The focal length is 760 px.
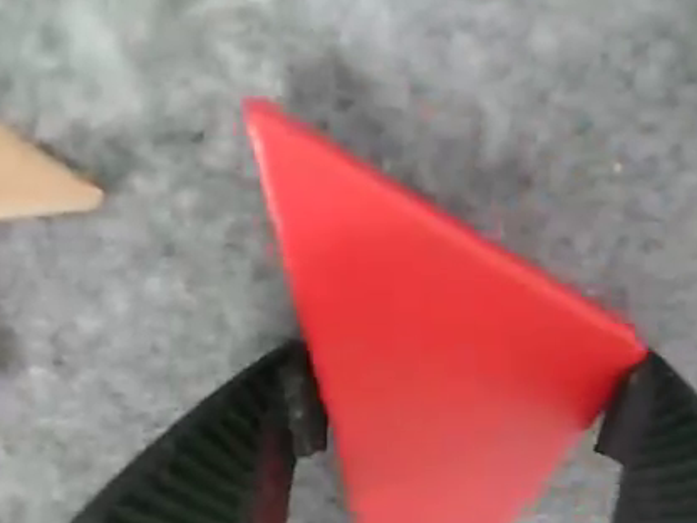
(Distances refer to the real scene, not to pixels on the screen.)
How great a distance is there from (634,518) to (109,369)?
0.254ft

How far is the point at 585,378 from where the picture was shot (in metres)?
0.111

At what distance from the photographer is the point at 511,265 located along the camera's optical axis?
0.104m

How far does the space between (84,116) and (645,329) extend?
0.086m

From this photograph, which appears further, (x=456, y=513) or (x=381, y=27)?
(x=456, y=513)

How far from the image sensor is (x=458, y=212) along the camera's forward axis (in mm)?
107

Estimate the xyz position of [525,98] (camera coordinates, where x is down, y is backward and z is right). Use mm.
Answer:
(-22, -100, 24)

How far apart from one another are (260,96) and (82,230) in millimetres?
33

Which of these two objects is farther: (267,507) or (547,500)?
(547,500)

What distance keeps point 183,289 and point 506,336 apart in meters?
0.048

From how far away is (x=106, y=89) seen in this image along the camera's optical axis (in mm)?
102

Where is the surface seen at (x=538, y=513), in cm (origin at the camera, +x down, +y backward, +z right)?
(4.3, -13.0, 3.2)

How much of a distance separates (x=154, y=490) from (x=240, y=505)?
10mm

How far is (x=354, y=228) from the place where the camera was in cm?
9.8

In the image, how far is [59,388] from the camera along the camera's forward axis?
0.121 m

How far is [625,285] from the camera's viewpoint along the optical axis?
11.1 cm

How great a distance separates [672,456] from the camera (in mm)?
96

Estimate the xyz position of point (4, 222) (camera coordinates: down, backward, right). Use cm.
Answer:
(-0.6, -11.0, -4.8)

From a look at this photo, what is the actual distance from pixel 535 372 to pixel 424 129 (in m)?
0.039

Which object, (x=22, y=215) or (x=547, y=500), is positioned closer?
(x=22, y=215)

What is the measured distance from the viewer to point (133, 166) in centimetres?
10.6
